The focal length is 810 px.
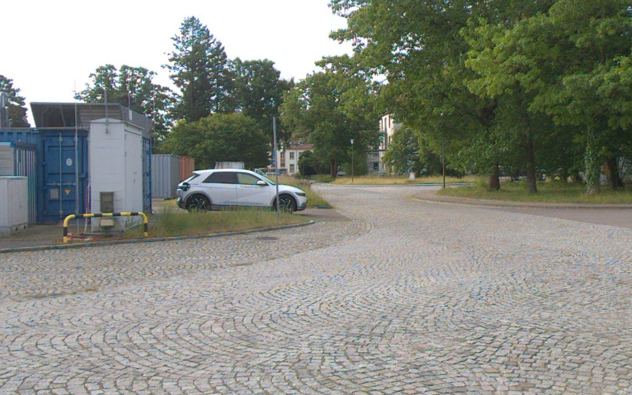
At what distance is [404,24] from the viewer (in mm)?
42096

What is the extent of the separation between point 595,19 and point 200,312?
1081 inches

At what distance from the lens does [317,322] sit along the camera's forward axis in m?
8.29

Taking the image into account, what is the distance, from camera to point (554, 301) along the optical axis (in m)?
9.38

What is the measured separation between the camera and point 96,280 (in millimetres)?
13647

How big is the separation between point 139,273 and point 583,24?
73.7 feet

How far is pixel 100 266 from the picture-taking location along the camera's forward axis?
51.2ft

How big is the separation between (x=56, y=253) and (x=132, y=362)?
11512mm

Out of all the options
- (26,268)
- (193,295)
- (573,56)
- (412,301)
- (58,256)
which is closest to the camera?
(412,301)

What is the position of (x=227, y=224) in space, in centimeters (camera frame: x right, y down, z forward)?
(-236, 70, 2209)

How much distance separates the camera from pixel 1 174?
71.2ft

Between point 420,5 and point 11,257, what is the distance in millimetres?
28722

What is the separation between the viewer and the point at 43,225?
78.0ft

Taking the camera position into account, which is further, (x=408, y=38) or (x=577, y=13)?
(x=408, y=38)

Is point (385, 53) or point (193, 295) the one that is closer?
point (193, 295)

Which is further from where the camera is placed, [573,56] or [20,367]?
[573,56]

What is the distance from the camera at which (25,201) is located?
20799 millimetres

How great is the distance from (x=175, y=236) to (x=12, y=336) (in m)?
12.2

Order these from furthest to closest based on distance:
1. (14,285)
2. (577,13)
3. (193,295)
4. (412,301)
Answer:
(577,13)
(14,285)
(193,295)
(412,301)

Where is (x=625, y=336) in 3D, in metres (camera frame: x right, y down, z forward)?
(2.98, 1.28, 7.62)

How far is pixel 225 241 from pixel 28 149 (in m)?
7.35

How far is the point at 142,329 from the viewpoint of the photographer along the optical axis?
828 centimetres

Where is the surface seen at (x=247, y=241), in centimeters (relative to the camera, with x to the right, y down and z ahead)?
(-165, 103, 2011)
